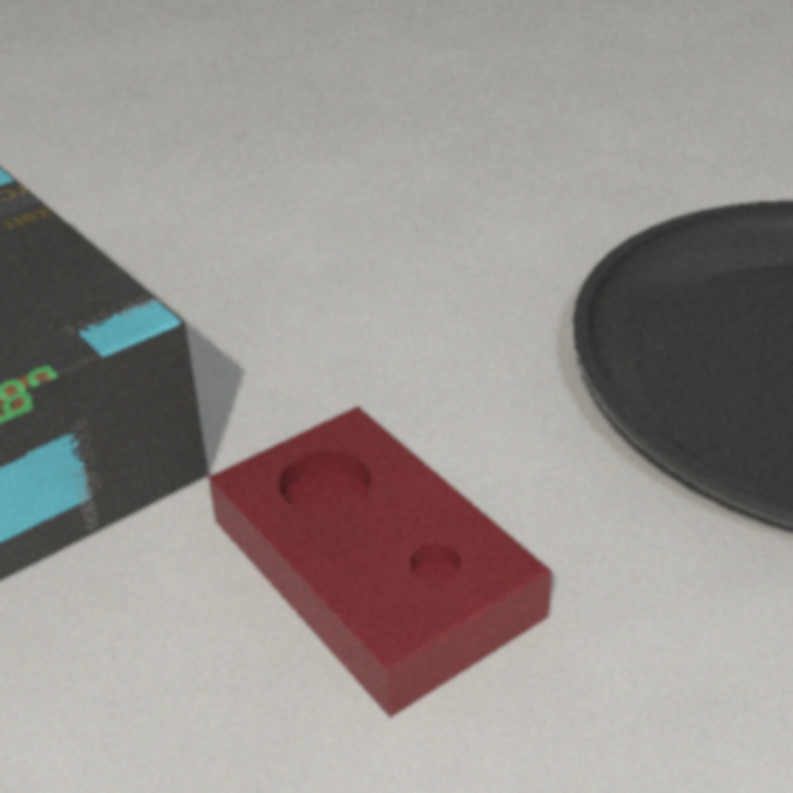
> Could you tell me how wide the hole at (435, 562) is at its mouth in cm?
1.1
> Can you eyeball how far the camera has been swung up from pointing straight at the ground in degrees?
52
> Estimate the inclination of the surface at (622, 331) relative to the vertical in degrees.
63
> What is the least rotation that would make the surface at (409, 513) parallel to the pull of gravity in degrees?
90
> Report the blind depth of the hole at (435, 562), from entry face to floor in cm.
0.5
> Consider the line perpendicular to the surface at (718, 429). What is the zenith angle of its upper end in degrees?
0
